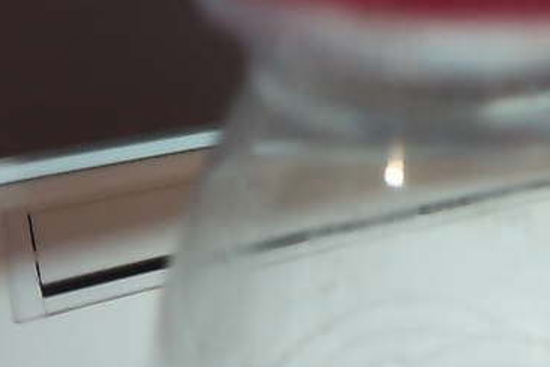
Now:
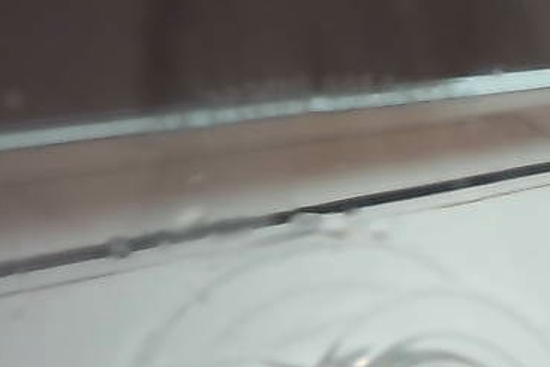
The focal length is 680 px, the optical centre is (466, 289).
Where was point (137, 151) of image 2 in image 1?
[198, 167]
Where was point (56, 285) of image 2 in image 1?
[144, 293]
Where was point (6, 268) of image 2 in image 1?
[99, 280]
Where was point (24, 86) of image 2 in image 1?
[97, 114]
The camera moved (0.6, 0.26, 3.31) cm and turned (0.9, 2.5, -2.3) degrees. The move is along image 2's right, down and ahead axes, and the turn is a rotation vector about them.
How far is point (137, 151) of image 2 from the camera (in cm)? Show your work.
Match in image 1: (198, 167)
Lens distortion: small
Corrected for the turn = (198, 167) rotated by (-0.9, -2.5, 2.3) degrees = (169, 164)
Disparity in x = 169 − 137 = 32 px
Pixels from centre = 169 − 466 = -297 px
Depth = (focal length × move right − pixels from centre × move ahead) / disparity = (680 × 0.6 − (-297) × 3.31) / 32 = (408 − (-983.07)) / 32 = 1391.07 / 32 = 43.5 cm
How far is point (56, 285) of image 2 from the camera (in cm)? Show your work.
Match in image 1: (144, 293)
Lens distortion: small
Corrected for the turn = (144, 293) rotated by (-0.9, -2.5, 2.3) degrees = (107, 290)
Disparity in x = 107 − 56 = 51 px
Pixels from centre = 107 − 466 = -359 px
Depth = (focal length × move right − pixels from centre × move ahead) / disparity = (680 × 0.6 − (-359) × 3.31) / 51 = (408 − (-1188.29)) / 51 = 1596.29 / 51 = 31.3 cm
